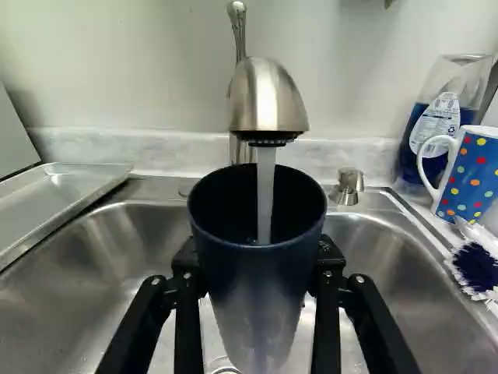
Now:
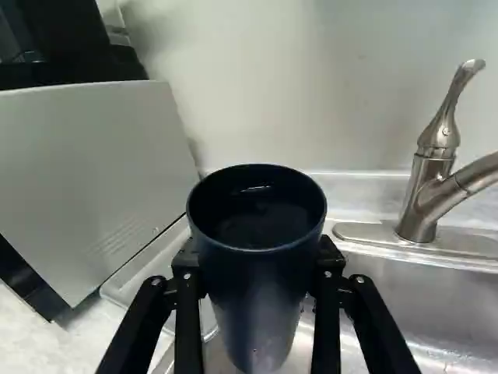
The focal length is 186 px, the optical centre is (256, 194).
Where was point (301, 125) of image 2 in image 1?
[147, 80]
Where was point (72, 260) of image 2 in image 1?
out of view
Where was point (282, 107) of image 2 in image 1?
[123, 57]
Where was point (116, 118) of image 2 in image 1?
out of view
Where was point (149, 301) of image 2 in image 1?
on the gripper
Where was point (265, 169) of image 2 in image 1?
moved
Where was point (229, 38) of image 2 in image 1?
out of view
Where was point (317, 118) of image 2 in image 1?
[162, 73]
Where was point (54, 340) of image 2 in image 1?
out of view
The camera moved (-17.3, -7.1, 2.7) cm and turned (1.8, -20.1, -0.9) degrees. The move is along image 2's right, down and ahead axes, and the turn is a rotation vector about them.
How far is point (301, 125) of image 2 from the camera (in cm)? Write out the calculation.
Match in image 1: (147, 80)
Lens distortion: small
Corrected for the turn = (147, 80) rotated by (-1.8, 20.1, 0.9) degrees = (225, 100)
Shift in x = 225 - 301 = -76 px
Pixels from centre = 225 - 256 = -31 px
Depth = (focal length * move right - pixels from centre * move ahead) / shift = (186 * (-17.3) - (-31) * 2.7) / (-76) = (-3217.8 - (-83.7)) / (-76) = -3134.1 / (-76) = 41.2 cm
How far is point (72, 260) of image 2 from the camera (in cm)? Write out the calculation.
Match in image 1: out of view, so can't triangulate
Depth: about 26.8 cm
